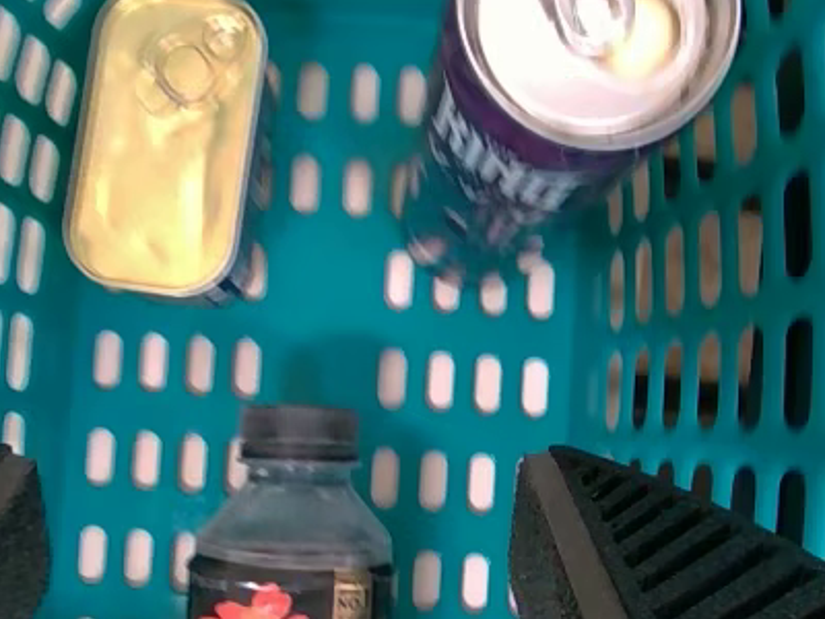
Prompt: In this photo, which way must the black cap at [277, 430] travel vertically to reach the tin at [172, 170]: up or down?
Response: up

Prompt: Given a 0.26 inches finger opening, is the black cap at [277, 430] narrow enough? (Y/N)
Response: N

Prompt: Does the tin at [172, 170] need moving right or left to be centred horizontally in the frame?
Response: right

